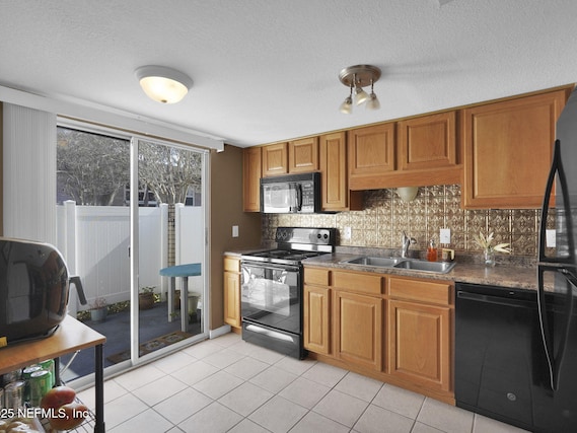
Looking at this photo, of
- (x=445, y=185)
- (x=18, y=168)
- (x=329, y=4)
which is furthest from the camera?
(x=445, y=185)

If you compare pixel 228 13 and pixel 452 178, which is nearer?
pixel 228 13

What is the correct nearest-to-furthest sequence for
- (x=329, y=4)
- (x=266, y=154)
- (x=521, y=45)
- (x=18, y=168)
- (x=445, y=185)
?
(x=329, y=4) → (x=521, y=45) → (x=18, y=168) → (x=445, y=185) → (x=266, y=154)

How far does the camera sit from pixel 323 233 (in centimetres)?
324

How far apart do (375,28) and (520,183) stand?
1507 millimetres

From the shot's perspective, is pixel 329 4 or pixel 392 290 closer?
pixel 329 4

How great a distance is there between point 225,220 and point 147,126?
1292mm

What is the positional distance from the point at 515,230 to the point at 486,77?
1214 mm

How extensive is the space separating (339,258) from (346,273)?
1.35 ft

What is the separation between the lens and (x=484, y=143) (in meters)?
2.09

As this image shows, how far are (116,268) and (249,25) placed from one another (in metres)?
2.47

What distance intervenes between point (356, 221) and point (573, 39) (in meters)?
2.06

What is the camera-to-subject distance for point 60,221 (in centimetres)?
243

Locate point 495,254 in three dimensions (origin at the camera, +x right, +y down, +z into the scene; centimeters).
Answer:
(165, 30, 228)

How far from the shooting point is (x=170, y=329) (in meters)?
3.25

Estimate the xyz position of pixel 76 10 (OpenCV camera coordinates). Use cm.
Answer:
(-85, -83, 123)

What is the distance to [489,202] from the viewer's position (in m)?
2.09

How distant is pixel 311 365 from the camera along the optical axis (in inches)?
105

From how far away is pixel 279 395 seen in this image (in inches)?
86.8

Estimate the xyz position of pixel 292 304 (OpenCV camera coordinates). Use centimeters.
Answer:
(4, 83, 280)

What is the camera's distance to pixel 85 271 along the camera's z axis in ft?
8.70

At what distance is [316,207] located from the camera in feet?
9.67

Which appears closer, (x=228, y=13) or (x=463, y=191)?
(x=228, y=13)
